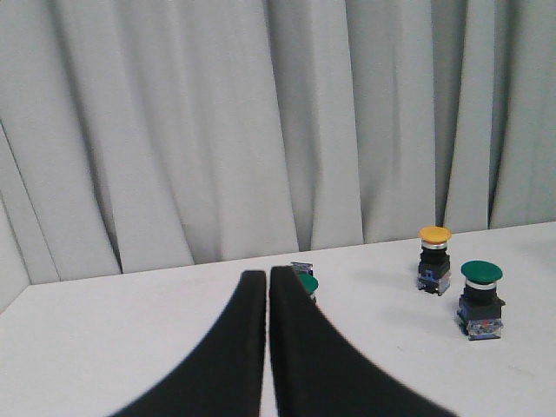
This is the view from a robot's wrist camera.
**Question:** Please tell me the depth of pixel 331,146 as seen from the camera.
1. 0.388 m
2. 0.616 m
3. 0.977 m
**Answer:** 2

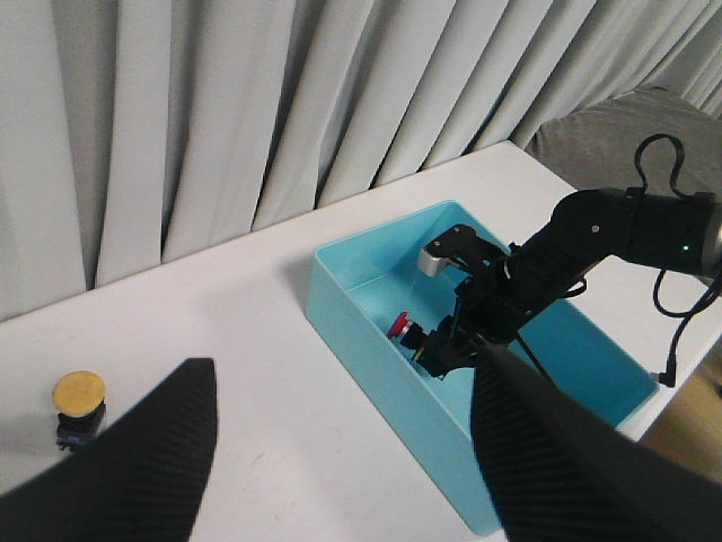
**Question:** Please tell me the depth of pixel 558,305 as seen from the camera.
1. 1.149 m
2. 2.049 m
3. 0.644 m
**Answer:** 3

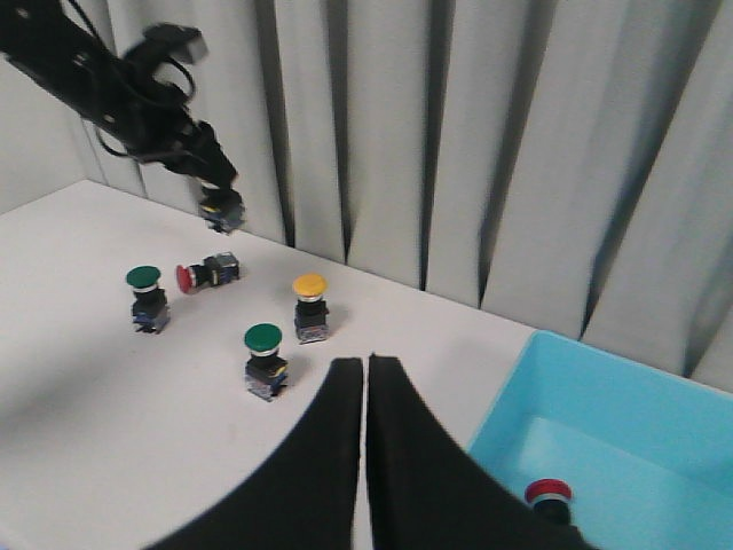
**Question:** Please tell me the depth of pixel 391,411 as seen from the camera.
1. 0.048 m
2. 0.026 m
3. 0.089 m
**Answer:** 3

